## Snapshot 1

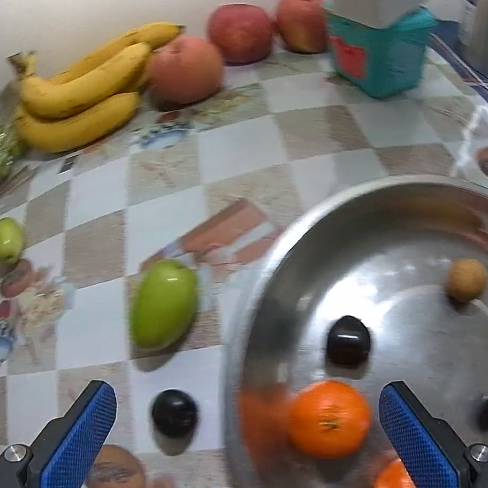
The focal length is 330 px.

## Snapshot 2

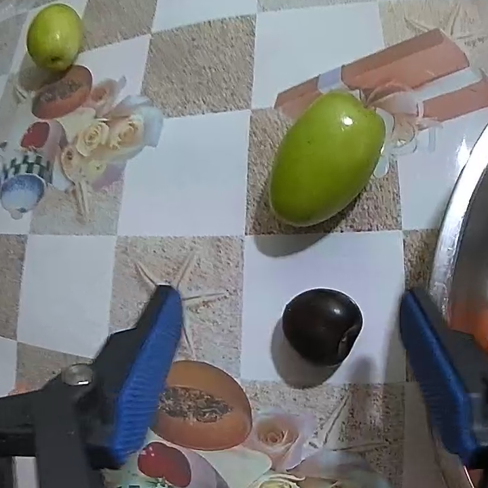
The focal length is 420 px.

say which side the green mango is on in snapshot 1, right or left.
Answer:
left
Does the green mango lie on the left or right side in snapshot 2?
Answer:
right
